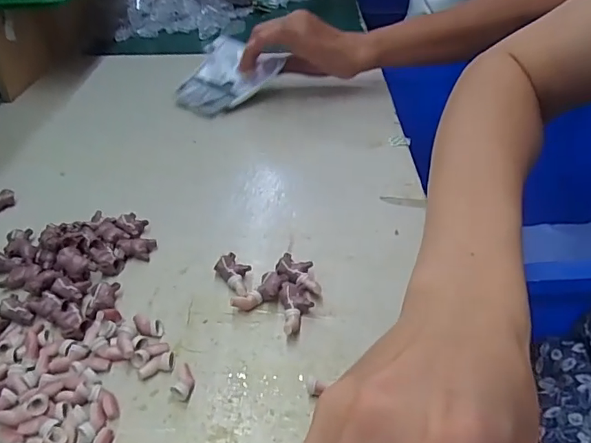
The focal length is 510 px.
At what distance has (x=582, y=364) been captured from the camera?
1.376ft

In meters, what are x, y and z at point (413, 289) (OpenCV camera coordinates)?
(0.050, 0.029, 0.220)

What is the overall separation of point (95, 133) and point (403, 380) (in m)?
0.433

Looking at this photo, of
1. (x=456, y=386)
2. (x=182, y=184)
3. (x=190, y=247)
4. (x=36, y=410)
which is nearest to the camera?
(x=456, y=386)

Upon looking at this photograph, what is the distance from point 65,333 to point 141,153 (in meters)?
0.220

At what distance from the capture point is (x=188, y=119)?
516 millimetres

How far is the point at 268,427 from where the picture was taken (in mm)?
248

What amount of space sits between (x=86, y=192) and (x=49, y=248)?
0.091 m

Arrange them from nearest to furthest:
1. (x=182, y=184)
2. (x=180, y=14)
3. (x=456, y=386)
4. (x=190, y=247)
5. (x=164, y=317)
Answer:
(x=456, y=386) < (x=164, y=317) < (x=190, y=247) < (x=182, y=184) < (x=180, y=14)

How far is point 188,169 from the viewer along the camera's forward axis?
0.435m

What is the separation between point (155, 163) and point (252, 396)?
25.0 centimetres

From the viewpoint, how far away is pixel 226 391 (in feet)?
0.859

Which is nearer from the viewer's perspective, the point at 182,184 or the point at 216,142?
the point at 182,184

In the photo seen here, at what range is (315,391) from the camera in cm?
25.9

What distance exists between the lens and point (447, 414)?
0.495ft

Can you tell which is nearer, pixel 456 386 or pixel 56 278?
pixel 456 386

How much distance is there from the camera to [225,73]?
55.6cm

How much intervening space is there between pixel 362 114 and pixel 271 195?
17.3 centimetres

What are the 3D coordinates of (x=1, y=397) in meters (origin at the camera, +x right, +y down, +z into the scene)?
(-0.148, 0.089, 0.247)

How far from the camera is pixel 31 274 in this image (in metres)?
0.316

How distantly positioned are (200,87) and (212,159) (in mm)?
141

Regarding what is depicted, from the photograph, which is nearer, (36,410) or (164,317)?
(36,410)

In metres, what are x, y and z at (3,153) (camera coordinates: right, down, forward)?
(-0.267, -0.062, 0.452)
